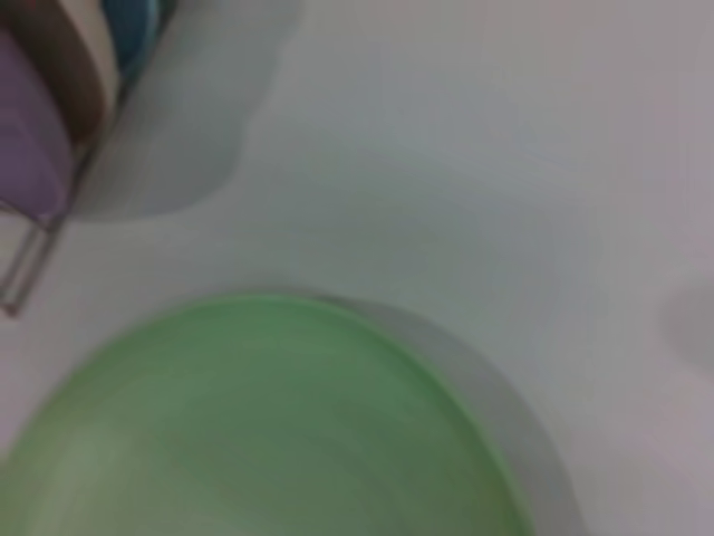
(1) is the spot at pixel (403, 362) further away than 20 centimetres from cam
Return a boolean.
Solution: true
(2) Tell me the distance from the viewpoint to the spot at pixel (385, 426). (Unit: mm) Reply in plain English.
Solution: The distance from the camera to the spot at pixel (385, 426) is 252 millimetres.
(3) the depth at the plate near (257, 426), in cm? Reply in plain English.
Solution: Measured from the camera, the plate near (257, 426) is 26.2 centimetres away.
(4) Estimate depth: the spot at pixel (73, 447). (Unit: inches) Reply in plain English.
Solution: The camera sees the spot at pixel (73, 447) at a depth of 10.7 inches.
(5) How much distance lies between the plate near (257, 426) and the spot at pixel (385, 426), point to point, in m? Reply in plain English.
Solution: In the real scene, the plate near (257, 426) and the spot at pixel (385, 426) are separated by 0.050 metres, point to point.
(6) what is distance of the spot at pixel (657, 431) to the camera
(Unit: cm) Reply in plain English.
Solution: The spot at pixel (657, 431) is at a depth of 23.4 centimetres.
